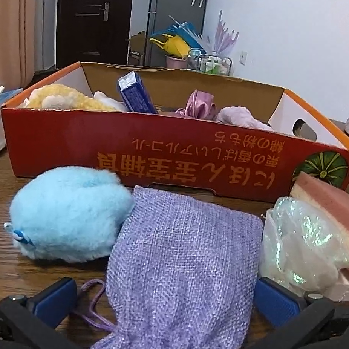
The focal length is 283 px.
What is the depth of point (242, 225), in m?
0.17
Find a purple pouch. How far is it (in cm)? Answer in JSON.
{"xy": [182, 272], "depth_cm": 13.5}
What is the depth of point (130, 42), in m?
3.71
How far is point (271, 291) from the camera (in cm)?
11.9
